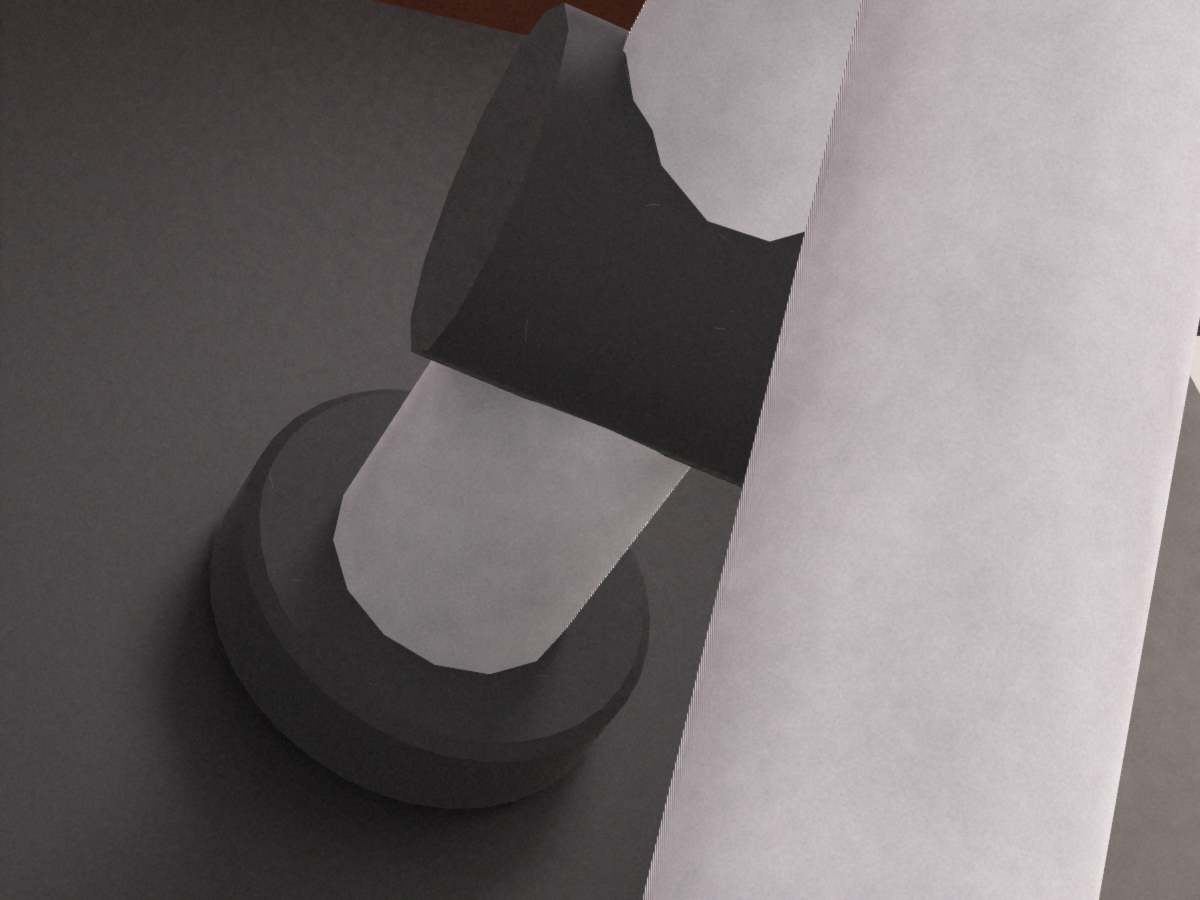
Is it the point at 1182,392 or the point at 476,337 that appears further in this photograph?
the point at 476,337

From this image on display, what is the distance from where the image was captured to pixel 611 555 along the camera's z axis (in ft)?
3.212

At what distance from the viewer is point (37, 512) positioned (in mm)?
1022

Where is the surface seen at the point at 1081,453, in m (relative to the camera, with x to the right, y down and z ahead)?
(0.083, 0.001, 0.610)

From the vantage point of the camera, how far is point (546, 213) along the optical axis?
868mm

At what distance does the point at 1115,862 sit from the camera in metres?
0.965

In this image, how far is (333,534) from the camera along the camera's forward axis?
101.7 centimetres

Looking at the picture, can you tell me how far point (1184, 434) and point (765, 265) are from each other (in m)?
0.128

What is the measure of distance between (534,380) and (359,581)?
0.421 feet

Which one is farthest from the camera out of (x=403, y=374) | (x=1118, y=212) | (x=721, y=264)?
(x=403, y=374)

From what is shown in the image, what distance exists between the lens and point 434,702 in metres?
0.998

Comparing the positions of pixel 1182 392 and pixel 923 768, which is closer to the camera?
pixel 923 768

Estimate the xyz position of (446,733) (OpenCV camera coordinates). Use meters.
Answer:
(-0.043, 0.079, 0.993)

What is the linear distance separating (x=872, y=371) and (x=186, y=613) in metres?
0.443

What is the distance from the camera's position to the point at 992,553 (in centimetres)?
59.5

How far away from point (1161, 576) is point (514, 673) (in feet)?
0.627

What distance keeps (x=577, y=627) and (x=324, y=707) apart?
0.278 ft

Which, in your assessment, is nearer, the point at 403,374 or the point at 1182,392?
the point at 1182,392

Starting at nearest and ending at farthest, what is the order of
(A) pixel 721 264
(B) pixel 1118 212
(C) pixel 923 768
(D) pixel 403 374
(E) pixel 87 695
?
(C) pixel 923 768
(B) pixel 1118 212
(A) pixel 721 264
(E) pixel 87 695
(D) pixel 403 374

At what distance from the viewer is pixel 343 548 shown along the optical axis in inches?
39.76

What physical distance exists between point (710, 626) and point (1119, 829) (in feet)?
1.192

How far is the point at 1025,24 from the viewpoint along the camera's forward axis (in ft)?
2.133

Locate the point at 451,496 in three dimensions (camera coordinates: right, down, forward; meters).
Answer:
(-0.040, 0.013, 0.962)
